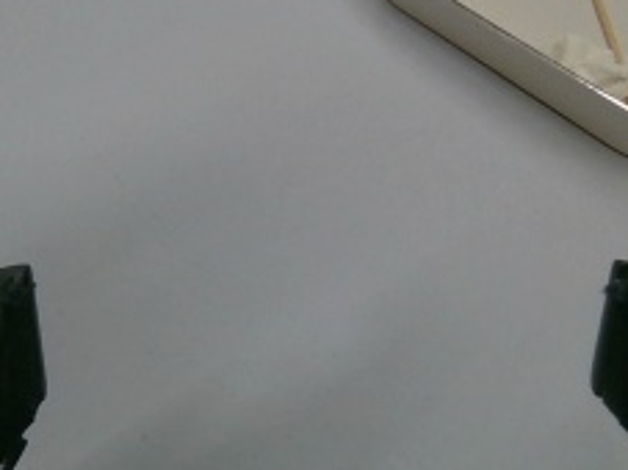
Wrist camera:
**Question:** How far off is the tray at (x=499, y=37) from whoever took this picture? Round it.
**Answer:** 0.20 m.

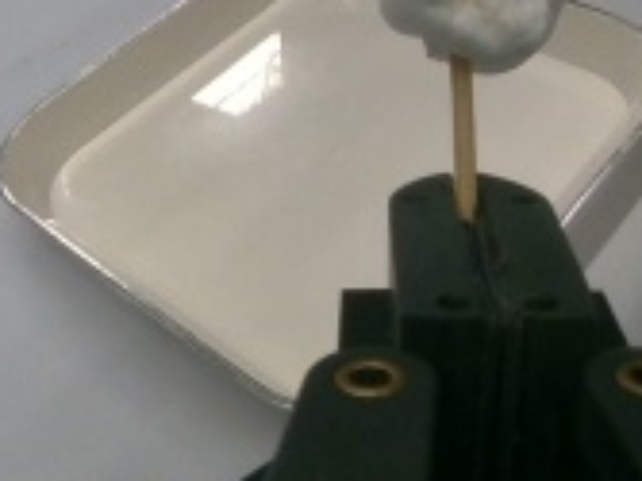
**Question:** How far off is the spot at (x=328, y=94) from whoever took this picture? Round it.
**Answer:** 0.26 m.

